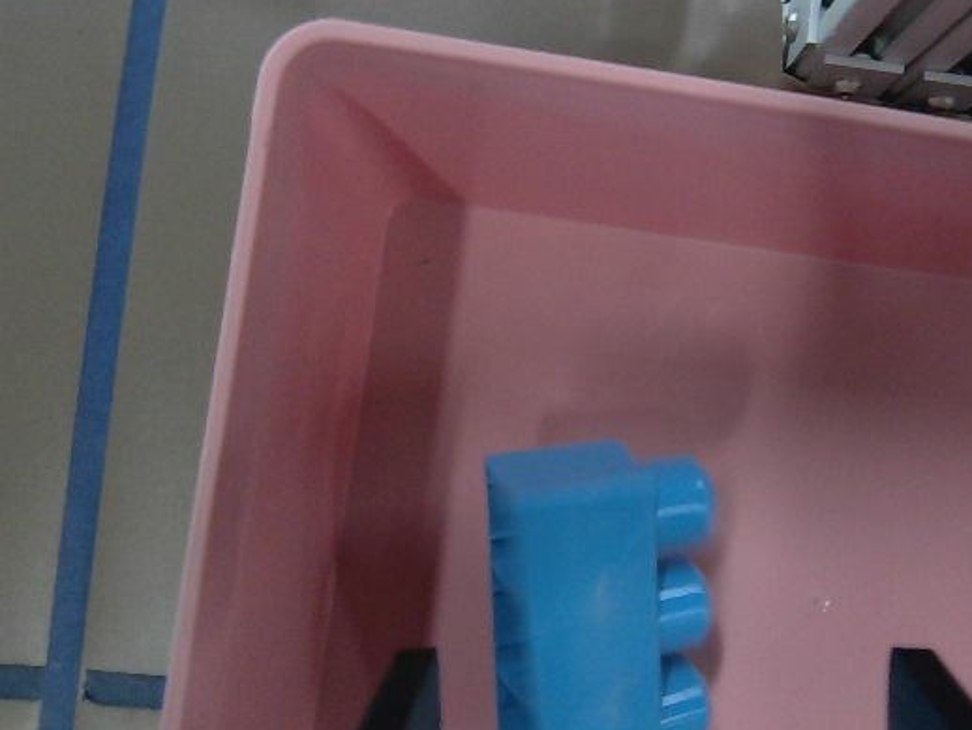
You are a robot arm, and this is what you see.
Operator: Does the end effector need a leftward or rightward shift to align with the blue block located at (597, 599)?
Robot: left
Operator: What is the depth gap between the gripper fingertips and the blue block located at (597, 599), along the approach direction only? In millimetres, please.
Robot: approximately 68 mm
